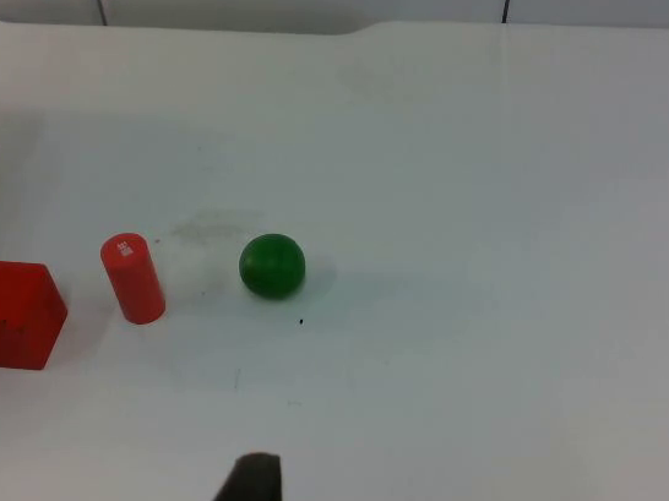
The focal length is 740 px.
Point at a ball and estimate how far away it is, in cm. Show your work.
Location: (272, 266)
Endpoints: (239, 267), (305, 267)
Span in pixels = 305 - 239 = 66 px
Physical span ≈ 4.3 cm
Distance = focal length * physical span / span in pixels = 740 * 4.3 / 66 = 48.2 cm
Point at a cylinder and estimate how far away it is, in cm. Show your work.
Location: (135, 278)
Endpoints: (113, 287), (156, 269)
Span in pixels = sqrt((156 - 113)^2 + (287 - 269)^2) = 47 px
Physical span ≈ 2.8 cm
Distance = focal length * physical span / span in pixels = 740 * 2.8 / 47 = 44.1 cm
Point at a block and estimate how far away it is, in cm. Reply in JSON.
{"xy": [1, 312], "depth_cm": 43.8}
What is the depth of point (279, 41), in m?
0.71
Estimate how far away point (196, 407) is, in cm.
44.9
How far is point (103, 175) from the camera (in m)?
0.59
